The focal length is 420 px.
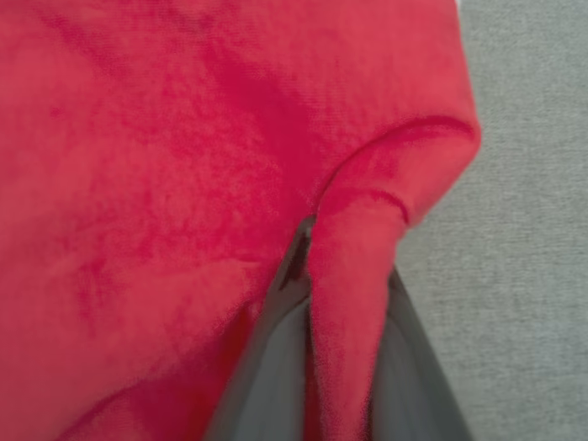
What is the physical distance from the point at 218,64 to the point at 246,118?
2.0 cm

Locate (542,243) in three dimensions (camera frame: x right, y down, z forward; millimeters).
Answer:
(86, 8, 139)

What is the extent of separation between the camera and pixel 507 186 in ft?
0.463

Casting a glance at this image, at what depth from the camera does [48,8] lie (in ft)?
0.422

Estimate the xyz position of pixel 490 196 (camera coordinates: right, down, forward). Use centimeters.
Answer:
(6.8, -0.8, 14.0)

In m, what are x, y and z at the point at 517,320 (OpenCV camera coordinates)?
(0.073, 0.033, 0.133)

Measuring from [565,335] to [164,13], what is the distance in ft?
0.556

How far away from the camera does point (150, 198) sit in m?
0.122

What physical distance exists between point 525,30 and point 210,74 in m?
0.125

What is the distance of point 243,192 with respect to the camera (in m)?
0.122

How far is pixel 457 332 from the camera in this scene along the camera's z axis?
0.131 m

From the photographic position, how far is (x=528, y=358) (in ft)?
0.432

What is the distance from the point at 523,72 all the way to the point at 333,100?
8.9 cm

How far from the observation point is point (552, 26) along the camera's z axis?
0.155m

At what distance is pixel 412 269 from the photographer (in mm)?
133

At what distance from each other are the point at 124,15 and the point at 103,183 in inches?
2.22

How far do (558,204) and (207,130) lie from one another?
12.4 cm

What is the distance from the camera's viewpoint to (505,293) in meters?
0.135
